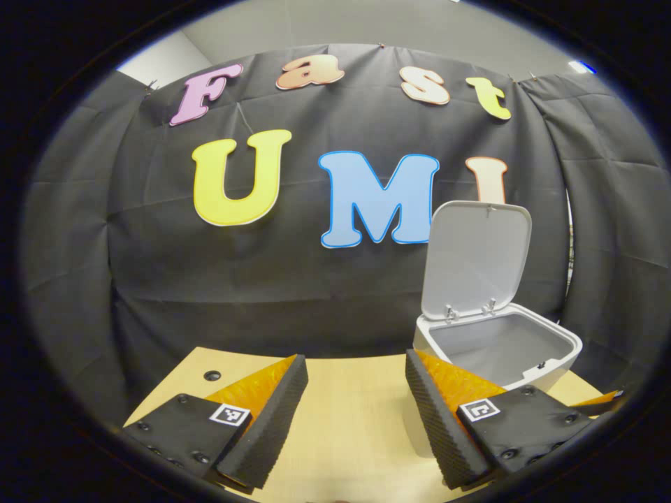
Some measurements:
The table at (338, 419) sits 377 mm from the camera.
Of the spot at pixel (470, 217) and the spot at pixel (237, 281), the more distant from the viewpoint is the spot at pixel (237, 281).
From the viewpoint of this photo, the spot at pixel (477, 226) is 313 mm away.
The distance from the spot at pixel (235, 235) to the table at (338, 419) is 673 mm.
